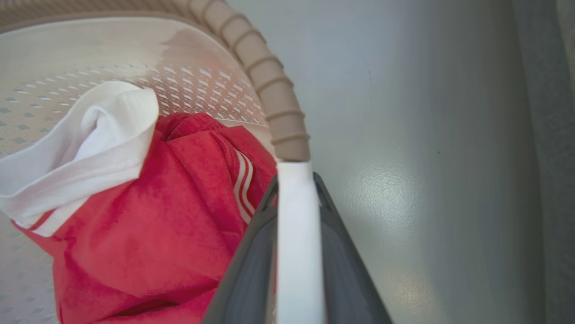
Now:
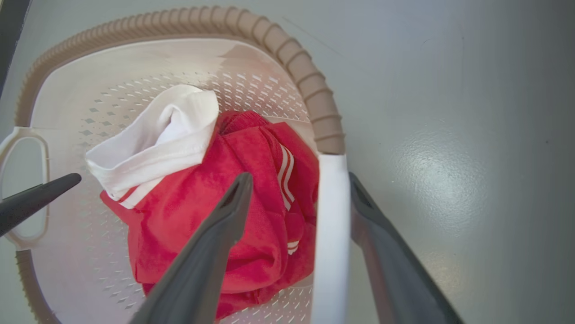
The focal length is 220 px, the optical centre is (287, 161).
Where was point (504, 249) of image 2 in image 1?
[428, 245]
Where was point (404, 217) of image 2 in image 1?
[351, 226]
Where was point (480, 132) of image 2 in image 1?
[401, 153]
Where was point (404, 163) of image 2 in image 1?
[348, 180]
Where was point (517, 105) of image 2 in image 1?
[425, 132]
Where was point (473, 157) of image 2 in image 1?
[398, 173]
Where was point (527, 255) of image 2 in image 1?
[445, 249]
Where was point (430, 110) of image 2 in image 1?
[364, 137]
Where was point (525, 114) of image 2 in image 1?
[432, 139]
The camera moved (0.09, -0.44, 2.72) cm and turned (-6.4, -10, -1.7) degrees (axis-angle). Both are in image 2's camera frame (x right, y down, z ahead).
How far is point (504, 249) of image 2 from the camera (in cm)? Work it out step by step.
Same point in image 1: (428, 245)
Lens distortion: too large to triangulate
Depth by eye ≈ 15.6 cm
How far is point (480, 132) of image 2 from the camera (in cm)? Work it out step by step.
Same point in image 1: (401, 153)
Lens distortion: too large to triangulate
Depth by eye ≈ 16.4 cm
